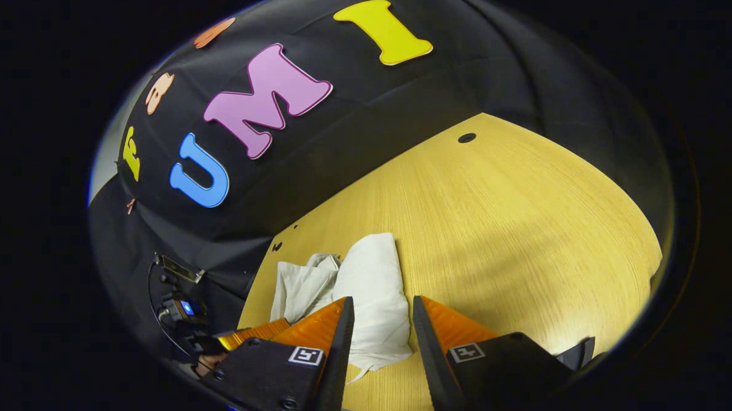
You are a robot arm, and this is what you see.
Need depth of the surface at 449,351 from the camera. 5.6 cm
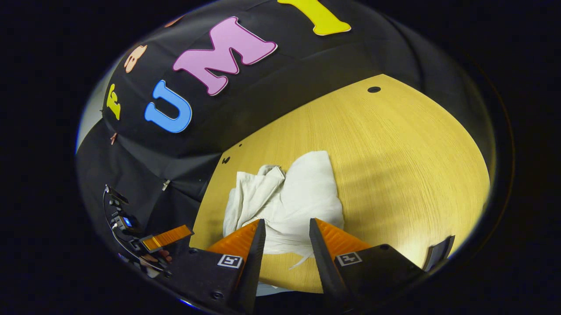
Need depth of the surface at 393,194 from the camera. 18.9 cm
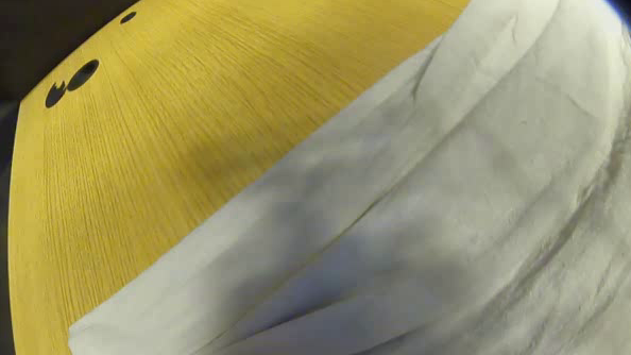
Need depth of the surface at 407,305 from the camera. 11.7 cm
